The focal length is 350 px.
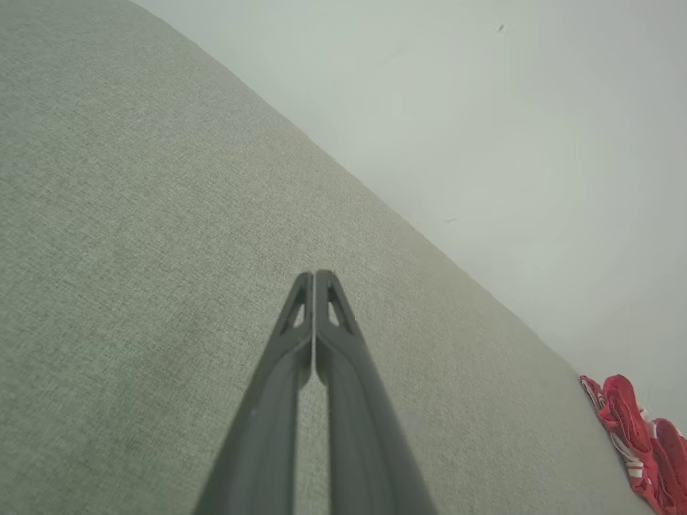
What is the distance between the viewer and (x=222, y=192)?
0.25 m

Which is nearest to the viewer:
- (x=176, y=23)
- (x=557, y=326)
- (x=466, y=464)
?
(x=466, y=464)

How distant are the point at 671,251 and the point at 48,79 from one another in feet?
3.04

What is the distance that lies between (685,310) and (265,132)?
895mm

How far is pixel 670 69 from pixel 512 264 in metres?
0.37

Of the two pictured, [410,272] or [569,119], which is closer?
[410,272]

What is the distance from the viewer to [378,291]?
0.30 metres

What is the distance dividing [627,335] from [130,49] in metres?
1.00

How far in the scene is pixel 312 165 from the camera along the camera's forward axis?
0.38 metres

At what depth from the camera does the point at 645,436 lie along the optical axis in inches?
19.67

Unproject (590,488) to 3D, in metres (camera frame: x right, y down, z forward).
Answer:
(0.259, 0.241, 0.363)

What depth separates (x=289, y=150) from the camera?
365 millimetres

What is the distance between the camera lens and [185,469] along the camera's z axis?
0.14 m

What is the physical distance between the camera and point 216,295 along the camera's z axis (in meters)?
0.19

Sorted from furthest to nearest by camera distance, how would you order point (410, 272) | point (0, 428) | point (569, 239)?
point (569, 239), point (410, 272), point (0, 428)

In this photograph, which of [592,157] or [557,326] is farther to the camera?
[557,326]

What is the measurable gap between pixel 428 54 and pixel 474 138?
148 mm

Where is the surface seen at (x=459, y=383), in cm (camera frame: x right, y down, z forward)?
(9.9, 10.7, 30.1)

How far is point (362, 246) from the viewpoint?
1.086 ft

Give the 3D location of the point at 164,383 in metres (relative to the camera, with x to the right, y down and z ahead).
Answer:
(-0.083, 0.058, 0.150)

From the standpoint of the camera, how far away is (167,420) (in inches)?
5.63

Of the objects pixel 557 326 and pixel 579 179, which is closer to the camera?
pixel 579 179

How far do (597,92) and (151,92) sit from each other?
0.61 meters
